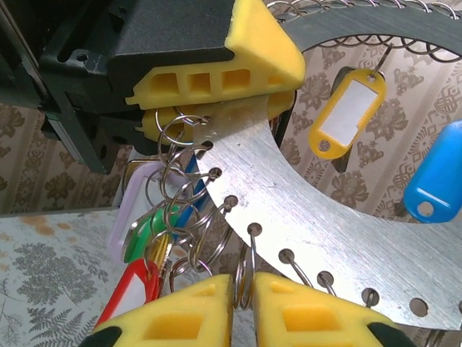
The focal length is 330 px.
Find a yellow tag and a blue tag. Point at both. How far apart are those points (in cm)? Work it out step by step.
Yellow tag: pixel (358, 97), depth ~ 15.0 cm
Blue tag: pixel (458, 159), depth ~ 13.2 cm
Offset in the image plane ~ 4.5 cm
Depth offset = 15.0 - 13.2 = 1.8 cm
Distance = sqrt(offset in the image plane**2 + depth offset**2) = sqrt(4.5**2 + 1.8**2) = 4.8 cm
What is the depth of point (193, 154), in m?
0.11
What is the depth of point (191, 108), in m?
0.12
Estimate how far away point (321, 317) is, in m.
0.07
